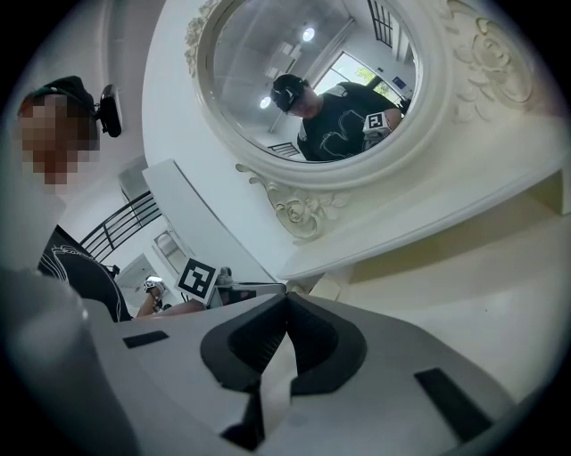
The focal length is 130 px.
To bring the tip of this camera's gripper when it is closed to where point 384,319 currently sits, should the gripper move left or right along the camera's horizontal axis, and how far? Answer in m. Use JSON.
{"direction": "right", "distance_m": 0.062}

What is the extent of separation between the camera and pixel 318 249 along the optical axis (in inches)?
12.24

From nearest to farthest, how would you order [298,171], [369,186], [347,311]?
1. [347,311]
2. [369,186]
3. [298,171]

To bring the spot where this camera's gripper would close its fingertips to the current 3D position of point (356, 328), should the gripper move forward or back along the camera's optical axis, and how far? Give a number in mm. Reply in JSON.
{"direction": "back", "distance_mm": 52}

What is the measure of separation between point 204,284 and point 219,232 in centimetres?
69.1

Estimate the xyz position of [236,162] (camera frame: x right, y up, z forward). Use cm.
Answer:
(-14.6, 19.1, 36.3)

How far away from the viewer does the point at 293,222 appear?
1.197 ft

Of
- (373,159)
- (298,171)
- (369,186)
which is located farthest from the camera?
(298,171)

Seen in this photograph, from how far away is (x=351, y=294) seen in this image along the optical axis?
243mm

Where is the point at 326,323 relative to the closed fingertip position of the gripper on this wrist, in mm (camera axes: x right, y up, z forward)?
(29, 1, -44)

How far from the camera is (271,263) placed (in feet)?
2.432

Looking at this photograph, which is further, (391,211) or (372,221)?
(372,221)

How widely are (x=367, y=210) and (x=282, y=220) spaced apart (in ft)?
0.767

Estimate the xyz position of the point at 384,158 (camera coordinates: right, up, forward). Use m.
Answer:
(0.152, 0.108, 0.170)

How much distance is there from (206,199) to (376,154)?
2.972ft

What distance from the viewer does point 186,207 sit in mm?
751

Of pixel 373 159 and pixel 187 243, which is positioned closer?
pixel 373 159

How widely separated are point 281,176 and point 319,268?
21.9 cm

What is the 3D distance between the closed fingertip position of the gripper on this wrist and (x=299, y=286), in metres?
0.246

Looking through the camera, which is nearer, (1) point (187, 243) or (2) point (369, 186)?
(2) point (369, 186)

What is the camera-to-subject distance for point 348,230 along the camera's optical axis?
27.9 centimetres

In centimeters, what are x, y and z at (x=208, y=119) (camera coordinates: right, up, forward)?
(-24.2, 33.4, 32.0)

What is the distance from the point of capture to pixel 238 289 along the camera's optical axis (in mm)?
208

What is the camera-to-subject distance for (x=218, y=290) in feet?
0.635

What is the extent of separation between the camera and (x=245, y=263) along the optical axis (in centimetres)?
81.9

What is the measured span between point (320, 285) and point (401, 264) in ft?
0.514

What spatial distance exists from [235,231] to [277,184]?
553mm
